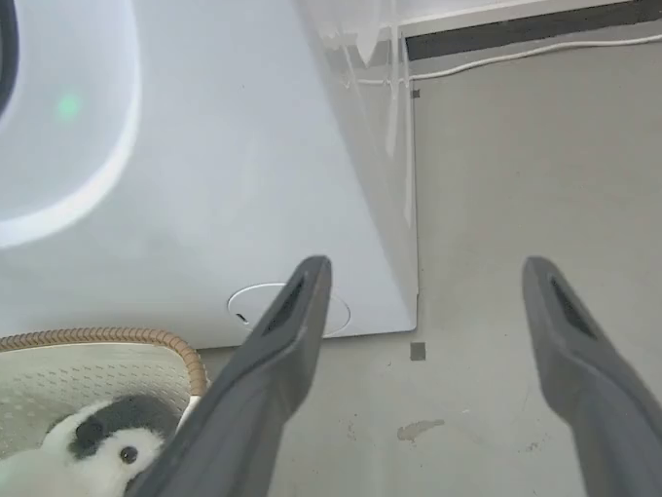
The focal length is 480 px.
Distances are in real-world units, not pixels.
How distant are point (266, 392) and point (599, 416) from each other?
53 millimetres

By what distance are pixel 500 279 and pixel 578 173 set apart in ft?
0.614

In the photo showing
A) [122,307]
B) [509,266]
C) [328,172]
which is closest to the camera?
[328,172]

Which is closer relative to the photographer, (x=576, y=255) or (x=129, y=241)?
(x=129, y=241)

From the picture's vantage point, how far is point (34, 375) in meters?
0.499

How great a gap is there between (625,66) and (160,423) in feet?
2.495

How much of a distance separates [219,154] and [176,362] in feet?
0.699

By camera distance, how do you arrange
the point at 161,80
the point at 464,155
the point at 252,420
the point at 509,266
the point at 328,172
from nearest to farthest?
the point at 252,420 → the point at 161,80 → the point at 328,172 → the point at 509,266 → the point at 464,155

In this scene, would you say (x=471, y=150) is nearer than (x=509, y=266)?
No

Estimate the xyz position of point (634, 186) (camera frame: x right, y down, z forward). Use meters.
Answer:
(0.372, -0.077, 0.534)

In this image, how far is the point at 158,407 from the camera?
19.14 inches

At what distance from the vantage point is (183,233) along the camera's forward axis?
0.374m

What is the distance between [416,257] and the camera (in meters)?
0.559

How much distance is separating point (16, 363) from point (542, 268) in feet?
1.703

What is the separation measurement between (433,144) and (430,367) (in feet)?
1.109

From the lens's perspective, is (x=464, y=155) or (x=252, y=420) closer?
(x=252, y=420)

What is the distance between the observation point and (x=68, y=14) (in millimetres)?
266

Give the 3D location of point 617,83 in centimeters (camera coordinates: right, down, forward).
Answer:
(41.9, -24.5, 63.8)

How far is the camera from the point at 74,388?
0.515 meters

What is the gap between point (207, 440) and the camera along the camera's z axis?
7.2 centimetres

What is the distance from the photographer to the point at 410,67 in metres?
0.806

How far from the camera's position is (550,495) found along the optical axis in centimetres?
38.6

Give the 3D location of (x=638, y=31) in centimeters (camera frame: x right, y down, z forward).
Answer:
(48.2, -34.6, 67.7)
